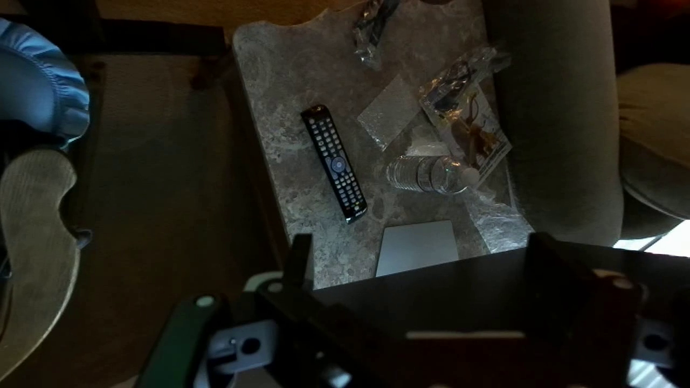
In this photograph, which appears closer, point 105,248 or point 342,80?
point 342,80

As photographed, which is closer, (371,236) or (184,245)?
(371,236)

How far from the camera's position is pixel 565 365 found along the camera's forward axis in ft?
0.25

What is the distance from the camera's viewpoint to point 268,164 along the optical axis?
642mm

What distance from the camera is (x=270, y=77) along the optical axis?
2.072 ft

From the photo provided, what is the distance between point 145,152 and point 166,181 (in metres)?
0.09

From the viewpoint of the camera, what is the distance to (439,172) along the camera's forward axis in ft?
2.05

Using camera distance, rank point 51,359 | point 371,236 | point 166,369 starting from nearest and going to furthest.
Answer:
point 166,369
point 371,236
point 51,359

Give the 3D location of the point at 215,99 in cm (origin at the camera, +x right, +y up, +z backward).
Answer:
(-37.2, 27.4, -111.0)

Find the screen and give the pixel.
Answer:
[442,285]

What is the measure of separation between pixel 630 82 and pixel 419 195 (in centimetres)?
61.2

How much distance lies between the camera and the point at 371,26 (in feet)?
2.18

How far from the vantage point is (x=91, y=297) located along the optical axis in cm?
101.7

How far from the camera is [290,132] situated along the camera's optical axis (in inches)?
25.71

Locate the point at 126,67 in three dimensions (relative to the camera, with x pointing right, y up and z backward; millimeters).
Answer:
(-560, 328, -1000)

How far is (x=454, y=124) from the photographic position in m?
0.80

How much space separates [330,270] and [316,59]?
0.37m

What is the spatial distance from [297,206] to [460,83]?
1.327 feet
